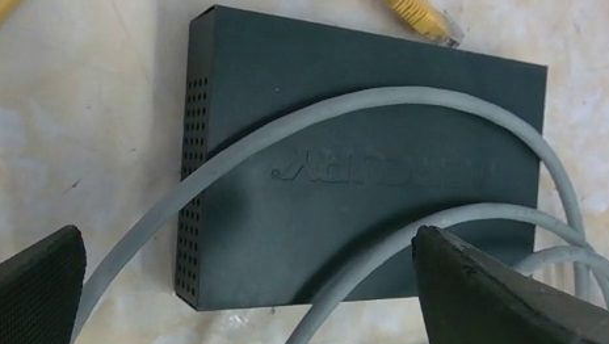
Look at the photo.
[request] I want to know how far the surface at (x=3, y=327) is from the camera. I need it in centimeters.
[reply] It's about 9.5 centimeters away.
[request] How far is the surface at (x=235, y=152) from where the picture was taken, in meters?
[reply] Somewhere near 0.181 meters.
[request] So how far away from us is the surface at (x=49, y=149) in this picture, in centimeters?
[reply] Its depth is about 17.9 centimeters.
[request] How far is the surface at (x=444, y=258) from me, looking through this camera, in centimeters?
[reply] It's roughly 13.0 centimeters from the lens.
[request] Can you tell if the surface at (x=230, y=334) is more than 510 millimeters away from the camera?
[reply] No.
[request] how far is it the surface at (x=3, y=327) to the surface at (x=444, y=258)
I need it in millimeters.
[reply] ~91 millimeters
